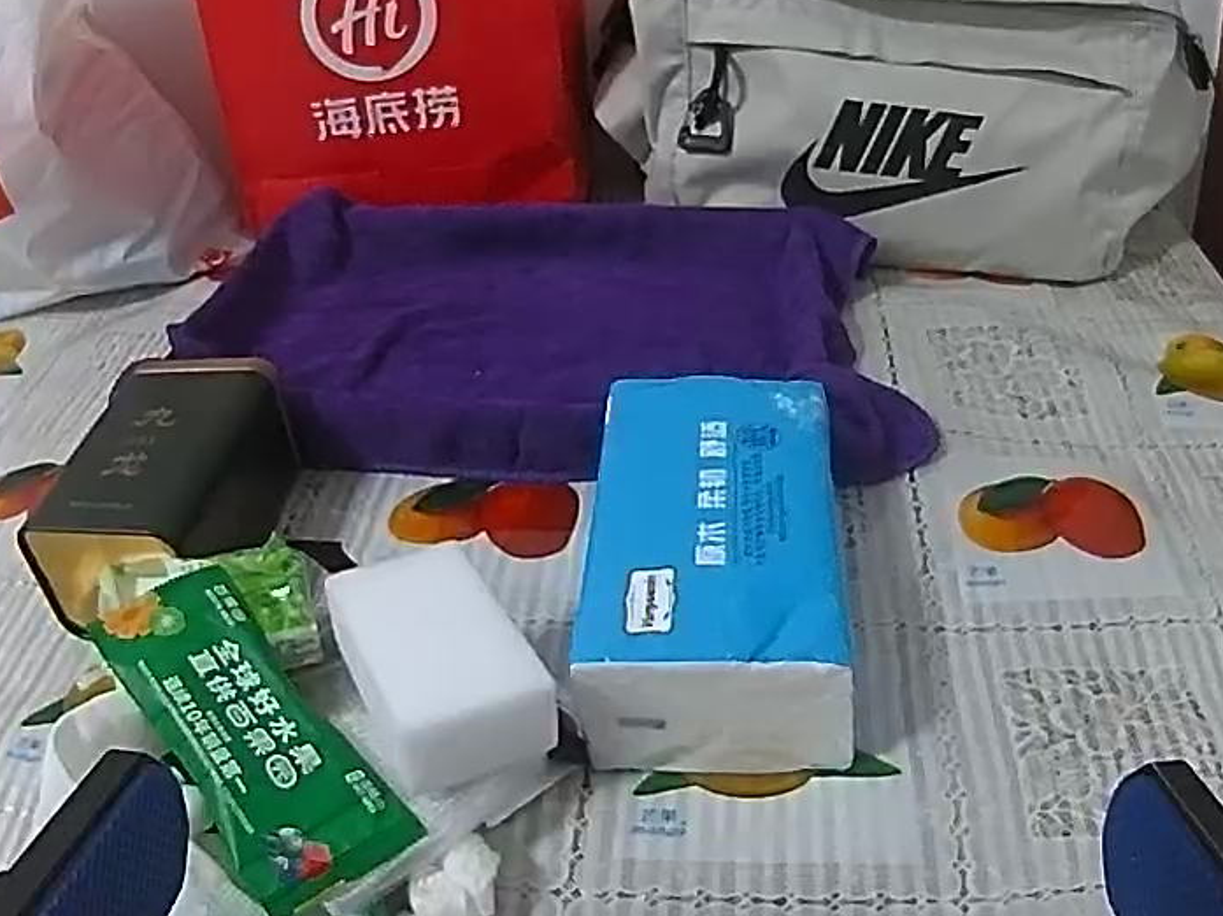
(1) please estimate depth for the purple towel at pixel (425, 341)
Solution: approximately 57.6 cm
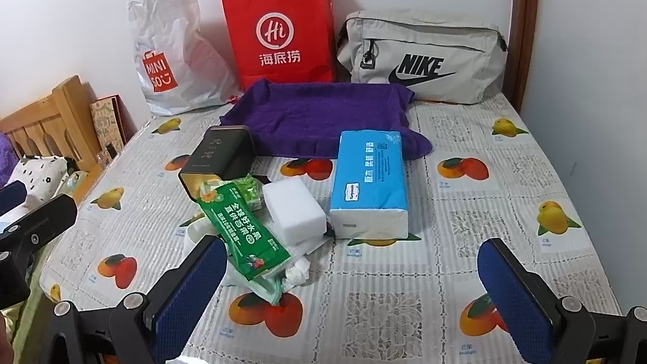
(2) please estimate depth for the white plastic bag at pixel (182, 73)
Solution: approximately 55.4 cm
